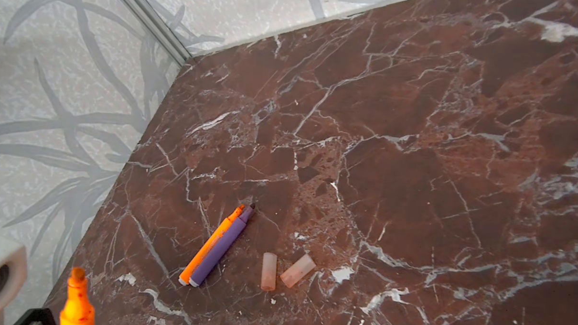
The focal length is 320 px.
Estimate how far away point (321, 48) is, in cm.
49.8
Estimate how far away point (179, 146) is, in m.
0.60
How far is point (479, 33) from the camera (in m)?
0.35
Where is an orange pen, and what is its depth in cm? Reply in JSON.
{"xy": [228, 221], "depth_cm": 41.6}
